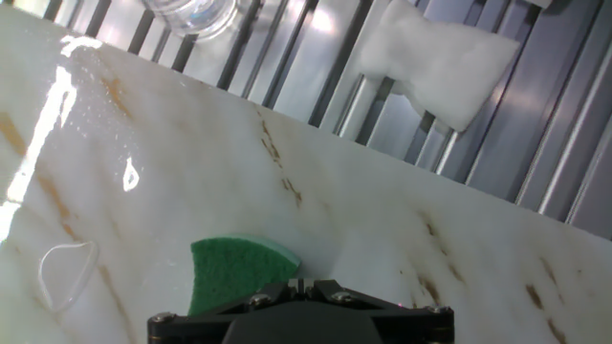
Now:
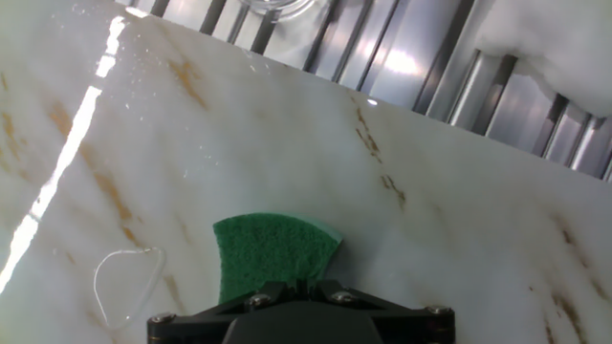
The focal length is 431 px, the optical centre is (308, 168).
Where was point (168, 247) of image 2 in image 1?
[102, 240]
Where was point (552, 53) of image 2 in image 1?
[415, 79]
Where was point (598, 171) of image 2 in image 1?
[459, 176]
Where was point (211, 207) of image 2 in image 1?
[138, 206]
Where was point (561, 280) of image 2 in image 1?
[425, 265]
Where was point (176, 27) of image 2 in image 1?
[108, 47]
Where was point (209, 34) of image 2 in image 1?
[136, 54]
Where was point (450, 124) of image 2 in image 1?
[340, 136]
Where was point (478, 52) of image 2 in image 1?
[362, 75]
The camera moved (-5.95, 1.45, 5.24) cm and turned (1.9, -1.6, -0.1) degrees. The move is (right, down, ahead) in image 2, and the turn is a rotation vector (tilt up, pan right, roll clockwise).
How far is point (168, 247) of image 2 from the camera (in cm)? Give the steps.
In image 1: (102, 240)
Lens distortion: small
Corrected for the turn = (102, 240) rotated by (-1.9, 1.6, 0.1) degrees = (115, 253)
Parallax in x = 115 - 168 = -53 px
Pixels from centre = 115 - 308 = -193 px
Depth = (focal length * move right - pixels from centre * move ahead) / parallax = (431 * (-5.95) - (-193) * 5.24) / (-53) = (-2564.45 - (-1011.32)) / (-53) = -1553.13 / (-53) = 29.3 cm
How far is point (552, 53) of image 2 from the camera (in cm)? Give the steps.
In image 1: (415, 79)
Lens distortion: small
Corrected for the turn = (415, 79) rotated by (-1.9, 1.6, 0.1) degrees = (427, 93)
Parallax in x = 427 - 552 = -125 px
Pixels from centre = 427 - 308 = 119 px
Depth = (focal length * move right - pixels from centre * move ahead) / parallax = (431 * (-5.95) - 119 * 5.24) / (-125) = (-2564.45 - 623.56) / (-125) = -3188.01 / (-125) = 25.5 cm
